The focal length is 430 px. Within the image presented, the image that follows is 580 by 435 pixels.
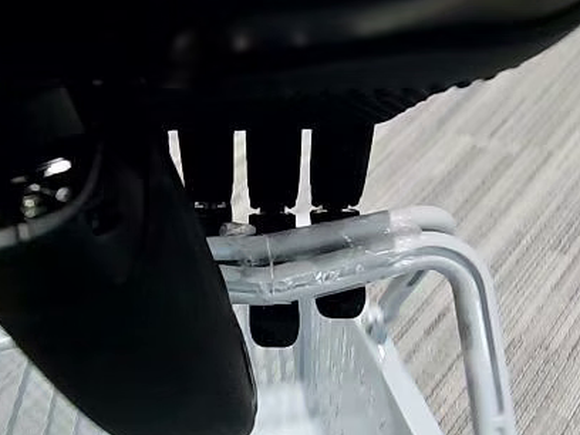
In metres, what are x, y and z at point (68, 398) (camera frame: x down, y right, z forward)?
(0.028, -0.035, 0.061)

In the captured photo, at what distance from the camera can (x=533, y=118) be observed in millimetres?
1145

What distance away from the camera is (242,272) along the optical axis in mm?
102

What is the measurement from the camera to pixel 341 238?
11.1cm

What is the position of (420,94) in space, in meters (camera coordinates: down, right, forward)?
(-0.019, 0.019, 0.071)

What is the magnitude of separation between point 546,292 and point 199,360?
2.784 feet

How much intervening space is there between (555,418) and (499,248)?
340 millimetres

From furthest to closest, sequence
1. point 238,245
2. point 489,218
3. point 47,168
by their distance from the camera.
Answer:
point 489,218
point 238,245
point 47,168

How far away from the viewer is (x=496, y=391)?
0.158 m

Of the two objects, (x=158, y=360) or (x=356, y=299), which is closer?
(x=158, y=360)

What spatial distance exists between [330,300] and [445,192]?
0.966 m

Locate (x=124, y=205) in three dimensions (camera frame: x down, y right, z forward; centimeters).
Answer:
(-0.2, -2.0, 5.1)

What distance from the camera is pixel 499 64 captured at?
6.7 centimetres

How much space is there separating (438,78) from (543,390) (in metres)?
0.732

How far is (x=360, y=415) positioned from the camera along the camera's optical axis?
0.947 ft

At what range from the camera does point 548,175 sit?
990mm

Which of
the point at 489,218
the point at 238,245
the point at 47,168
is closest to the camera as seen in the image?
the point at 47,168

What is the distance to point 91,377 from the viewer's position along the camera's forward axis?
5.7 centimetres

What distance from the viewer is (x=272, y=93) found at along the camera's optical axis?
0.202ft

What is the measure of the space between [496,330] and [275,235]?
0.088 m

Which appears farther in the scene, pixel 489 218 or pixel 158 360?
pixel 489 218

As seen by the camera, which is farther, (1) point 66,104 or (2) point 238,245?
(2) point 238,245
